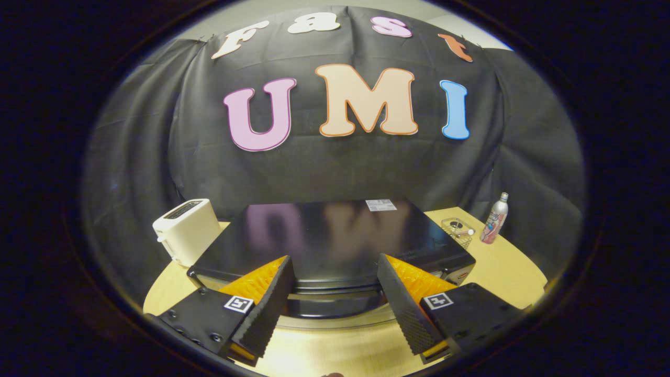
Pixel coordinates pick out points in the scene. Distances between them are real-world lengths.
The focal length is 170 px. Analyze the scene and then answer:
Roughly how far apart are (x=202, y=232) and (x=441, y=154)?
2.892ft

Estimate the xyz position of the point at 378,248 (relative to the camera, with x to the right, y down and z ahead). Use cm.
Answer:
(4.5, 7.0, 18.2)

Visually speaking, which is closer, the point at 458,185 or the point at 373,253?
the point at 373,253

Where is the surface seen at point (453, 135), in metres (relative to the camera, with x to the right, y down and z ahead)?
(0.456, -0.276, 0.537)

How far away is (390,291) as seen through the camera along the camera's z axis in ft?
0.337

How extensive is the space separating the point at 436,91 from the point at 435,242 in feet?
2.126

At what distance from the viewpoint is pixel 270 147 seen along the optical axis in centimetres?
54.5

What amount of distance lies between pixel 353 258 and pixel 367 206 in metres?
0.137

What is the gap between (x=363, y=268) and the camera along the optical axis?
0.154m

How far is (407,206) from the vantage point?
282 millimetres

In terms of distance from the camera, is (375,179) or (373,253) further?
(375,179)

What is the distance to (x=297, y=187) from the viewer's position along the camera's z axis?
606 millimetres

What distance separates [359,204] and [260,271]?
0.212m

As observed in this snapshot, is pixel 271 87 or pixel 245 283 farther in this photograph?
pixel 271 87

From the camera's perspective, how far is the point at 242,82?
437mm

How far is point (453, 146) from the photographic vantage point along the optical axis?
0.559m

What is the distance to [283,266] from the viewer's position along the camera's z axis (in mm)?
122
